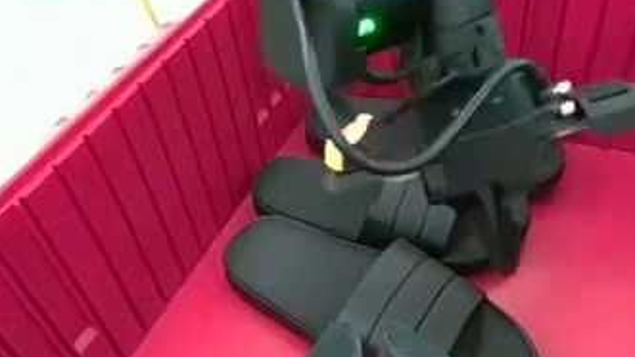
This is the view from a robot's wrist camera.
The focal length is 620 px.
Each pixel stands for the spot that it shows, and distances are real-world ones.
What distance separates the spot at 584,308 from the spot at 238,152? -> 330 mm
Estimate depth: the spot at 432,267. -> 464 mm
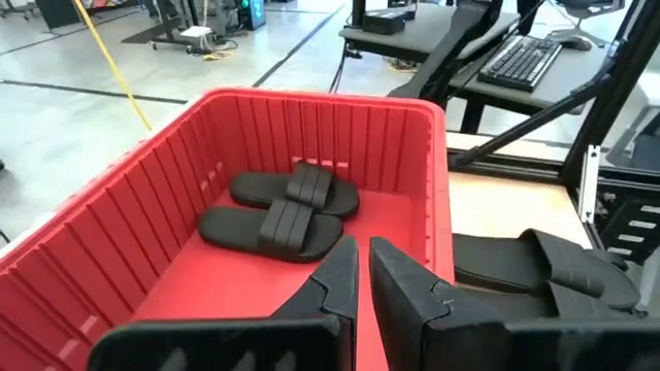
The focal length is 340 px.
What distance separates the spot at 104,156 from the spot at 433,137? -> 2686 mm
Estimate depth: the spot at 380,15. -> 1146 mm
